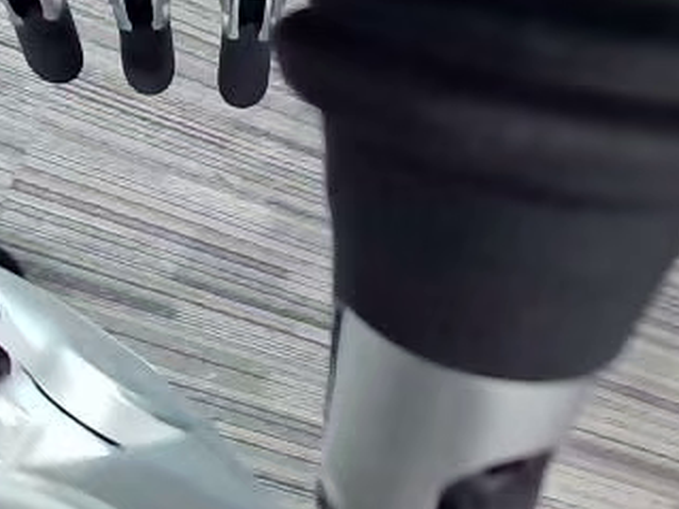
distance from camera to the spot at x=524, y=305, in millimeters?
About 65 mm from the camera.
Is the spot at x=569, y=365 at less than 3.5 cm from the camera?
No.
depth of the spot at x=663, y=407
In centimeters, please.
Looks like 74.7 cm.
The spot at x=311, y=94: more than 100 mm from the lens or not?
No.
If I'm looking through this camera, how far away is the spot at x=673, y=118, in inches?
Approximately 2.1 in.
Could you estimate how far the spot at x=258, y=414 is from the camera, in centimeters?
57.5 cm from the camera.
